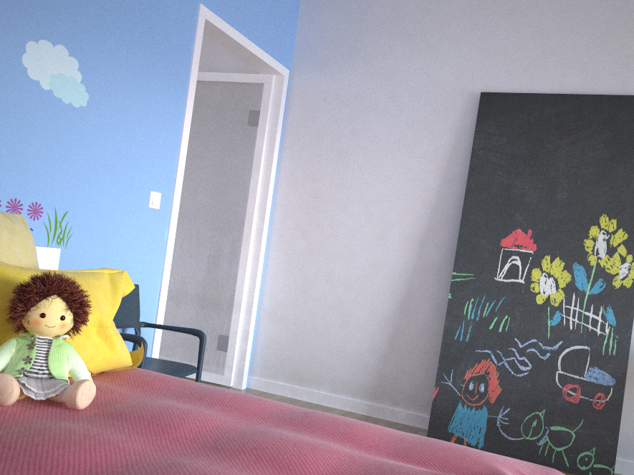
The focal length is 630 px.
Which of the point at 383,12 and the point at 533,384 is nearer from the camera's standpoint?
the point at 533,384

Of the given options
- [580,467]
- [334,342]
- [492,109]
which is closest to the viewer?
[580,467]

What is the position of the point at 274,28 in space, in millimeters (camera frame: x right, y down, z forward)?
(-268, -1309, 4039)

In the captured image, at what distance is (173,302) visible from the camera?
14.2 ft

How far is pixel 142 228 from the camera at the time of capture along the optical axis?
10.2 feet

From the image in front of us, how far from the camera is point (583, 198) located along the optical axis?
3400 mm

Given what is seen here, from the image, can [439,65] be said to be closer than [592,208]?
No

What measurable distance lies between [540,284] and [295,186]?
1.68m

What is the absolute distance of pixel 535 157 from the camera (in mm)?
3539

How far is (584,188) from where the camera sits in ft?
11.2

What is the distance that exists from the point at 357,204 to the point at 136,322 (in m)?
1.62

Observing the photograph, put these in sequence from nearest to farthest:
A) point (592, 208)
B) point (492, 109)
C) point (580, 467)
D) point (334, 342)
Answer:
1. point (580, 467)
2. point (592, 208)
3. point (492, 109)
4. point (334, 342)

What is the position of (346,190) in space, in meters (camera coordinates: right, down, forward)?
(0.19, -0.30, 4.06)

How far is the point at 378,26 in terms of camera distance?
4.07 metres

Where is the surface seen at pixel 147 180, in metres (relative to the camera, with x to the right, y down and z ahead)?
(-0.82, -0.28, 3.10)

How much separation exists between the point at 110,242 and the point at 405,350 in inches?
72.7

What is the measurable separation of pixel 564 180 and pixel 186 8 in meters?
2.18

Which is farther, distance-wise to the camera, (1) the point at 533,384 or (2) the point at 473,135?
(2) the point at 473,135

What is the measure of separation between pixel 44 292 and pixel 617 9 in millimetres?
3328

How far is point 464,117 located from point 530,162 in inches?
19.5

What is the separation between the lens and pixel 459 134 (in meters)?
3.80

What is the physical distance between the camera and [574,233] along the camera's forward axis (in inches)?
133

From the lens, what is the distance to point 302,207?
4.17 meters
